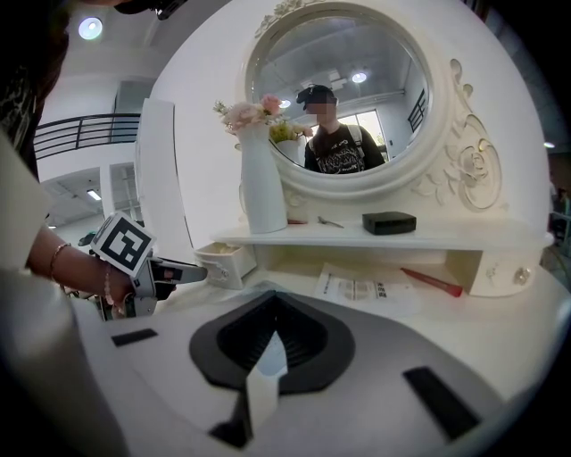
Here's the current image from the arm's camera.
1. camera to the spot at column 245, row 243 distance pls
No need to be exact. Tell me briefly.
The spot at column 245, row 243 sits about 0.26 m away.
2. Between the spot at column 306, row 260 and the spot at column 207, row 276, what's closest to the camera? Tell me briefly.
The spot at column 207, row 276 sits closer.
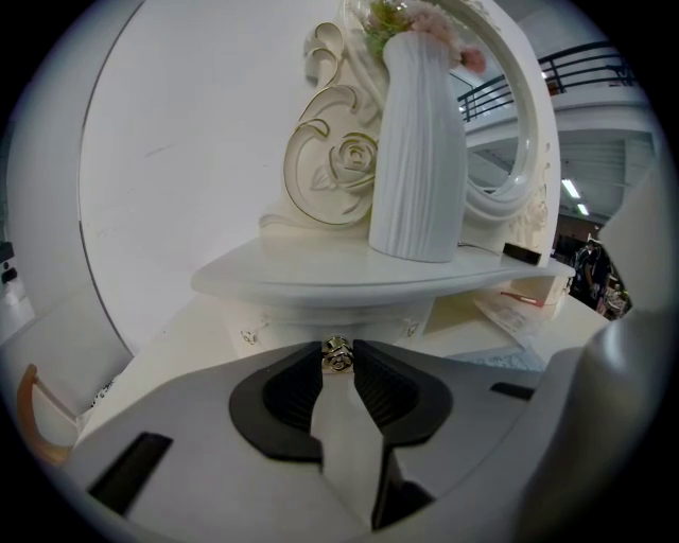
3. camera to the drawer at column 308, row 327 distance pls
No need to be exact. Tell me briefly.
The drawer at column 308, row 327 sits about 0.10 m away.
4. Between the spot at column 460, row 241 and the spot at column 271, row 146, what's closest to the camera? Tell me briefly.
The spot at column 271, row 146 sits closer.
